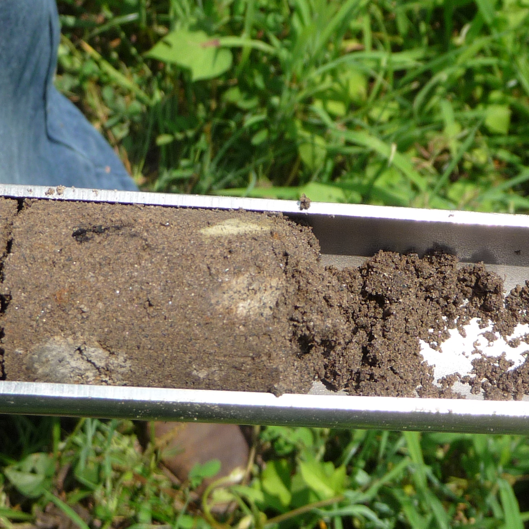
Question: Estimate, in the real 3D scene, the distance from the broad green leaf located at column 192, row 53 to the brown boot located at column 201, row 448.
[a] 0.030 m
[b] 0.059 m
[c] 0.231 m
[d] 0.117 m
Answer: c

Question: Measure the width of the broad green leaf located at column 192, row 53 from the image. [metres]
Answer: 0.028 m

